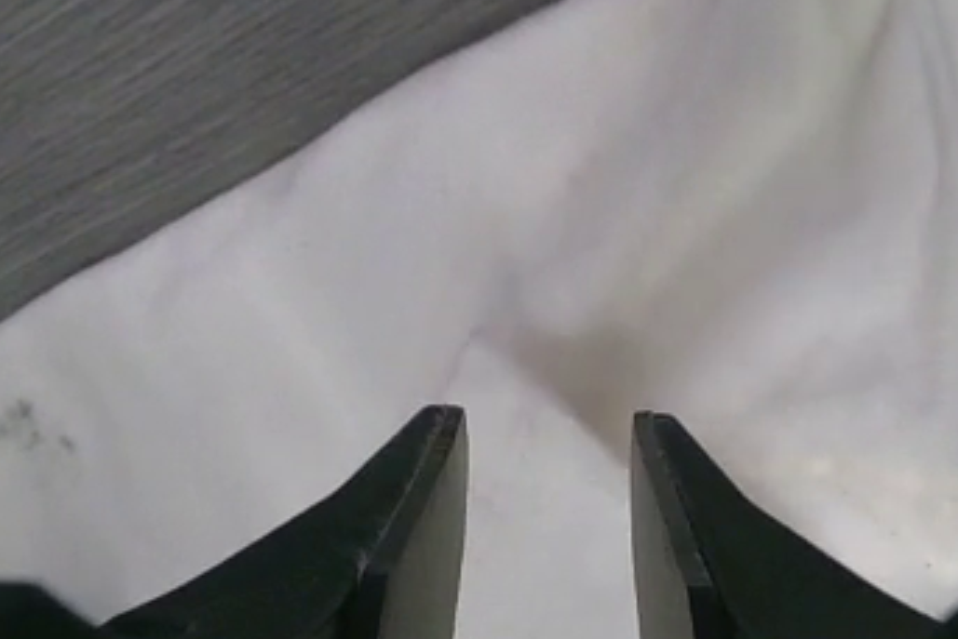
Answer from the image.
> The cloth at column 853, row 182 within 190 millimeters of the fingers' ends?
yes
